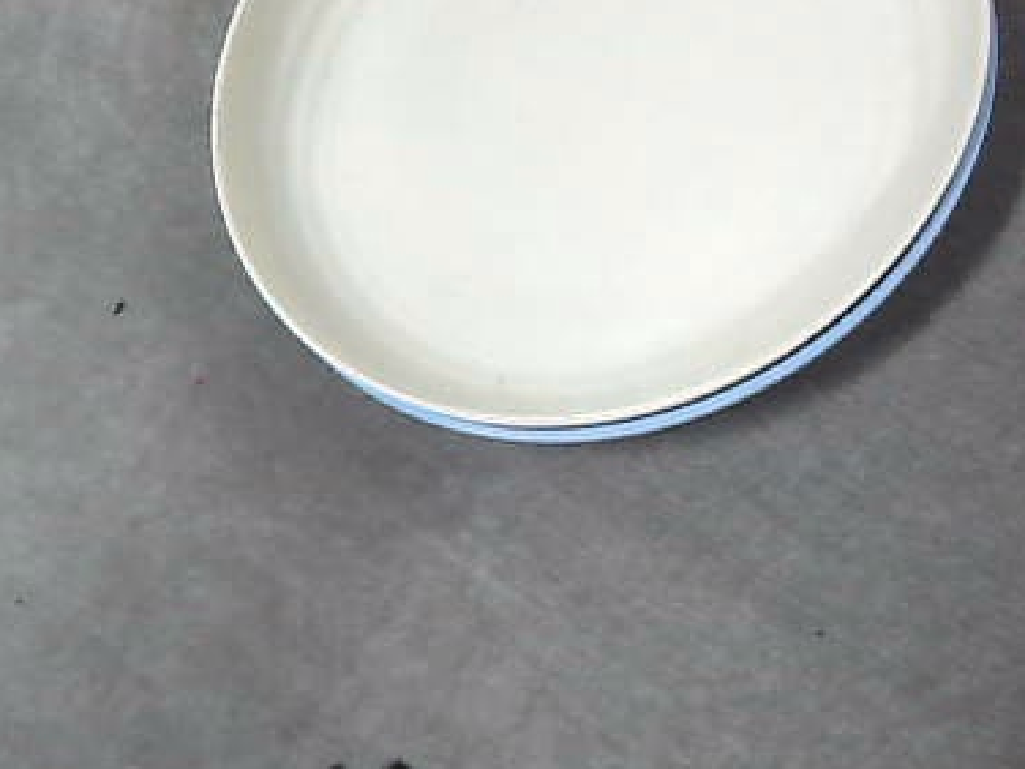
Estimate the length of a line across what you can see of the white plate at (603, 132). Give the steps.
Actual size: about 20.7 cm
Opposite edges: (211, 152), (982, 152)
Size in the image = 982 - 211 = 771 px
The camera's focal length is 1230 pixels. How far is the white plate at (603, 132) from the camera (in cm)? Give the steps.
Distance from the camera = focal length * actual size / size in the image = 1230 * 20.7 / 771 = 33.0 cm
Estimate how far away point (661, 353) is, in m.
0.318
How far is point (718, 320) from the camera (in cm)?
31.6
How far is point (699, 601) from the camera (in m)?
0.307
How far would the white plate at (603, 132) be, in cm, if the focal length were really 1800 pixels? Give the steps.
Distance from the camera = focal length * actual size / size in the image = 1800 * 20.7 / 771 = 48.3 cm
